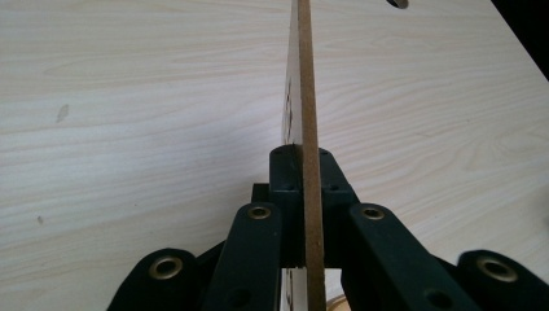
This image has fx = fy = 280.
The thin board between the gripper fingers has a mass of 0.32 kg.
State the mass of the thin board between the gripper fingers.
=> 0.32 kg
Quick one: the spot at pixel (x=514, y=230) nearer the lens than the flat brown wooden board at (x=311, y=117)?
=> no
How far off is the spot at pixel (x=503, y=25) from whoever took this picture?
=> 20.5 inches
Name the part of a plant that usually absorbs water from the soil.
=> The roots usually absorb water from the soil.
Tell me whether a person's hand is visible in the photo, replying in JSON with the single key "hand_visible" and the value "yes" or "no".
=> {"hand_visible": "no"}
distance the spot at pixel (x=481, y=78) and the flat brown wooden board at (x=311, y=117)
=> 18.4 inches
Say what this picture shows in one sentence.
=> A black two-fingered gripper holds a thin brown board on its edge above a pale wood-grain surface.
How far back from the lens is the spot at pixel (x=108, y=288)?
=> 7.2 inches
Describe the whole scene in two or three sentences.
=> The view looks down past black gripper fingers with brass-coloured round fittings at their joints. Between them is a thin board seen edge-on, with a brown edge. Below is a light wood-grain surface, with a dark area beyond it at the top right.
